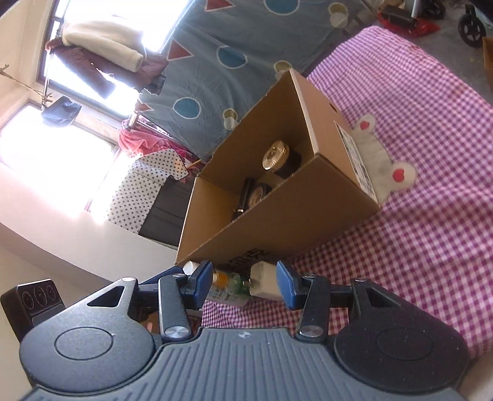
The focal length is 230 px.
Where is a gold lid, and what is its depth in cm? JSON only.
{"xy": [276, 156], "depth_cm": 35.9}
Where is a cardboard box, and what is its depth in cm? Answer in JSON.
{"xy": [322, 199], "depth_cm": 20.3}
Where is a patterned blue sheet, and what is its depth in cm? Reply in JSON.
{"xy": [228, 50], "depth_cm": 124.0}
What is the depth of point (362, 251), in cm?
21.7
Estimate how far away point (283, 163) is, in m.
0.357
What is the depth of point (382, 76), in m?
0.268
